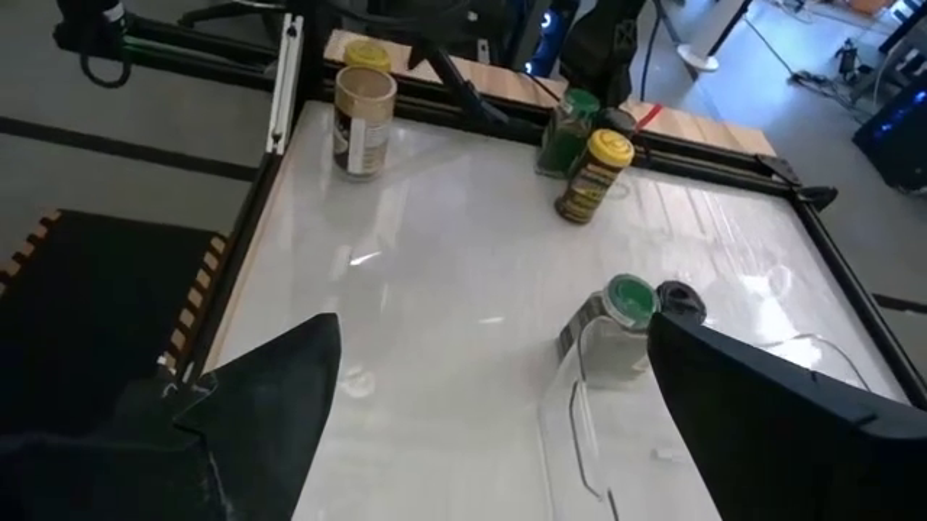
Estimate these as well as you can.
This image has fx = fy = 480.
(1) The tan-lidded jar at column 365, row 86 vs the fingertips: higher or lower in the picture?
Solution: higher
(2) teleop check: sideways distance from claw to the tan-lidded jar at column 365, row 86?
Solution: left: 4.0 inches
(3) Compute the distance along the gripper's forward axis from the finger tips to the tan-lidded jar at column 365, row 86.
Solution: about 15.4 inches
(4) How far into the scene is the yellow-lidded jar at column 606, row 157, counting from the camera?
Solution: about 19.4 inches
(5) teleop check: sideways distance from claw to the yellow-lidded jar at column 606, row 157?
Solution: right: 5.5 inches
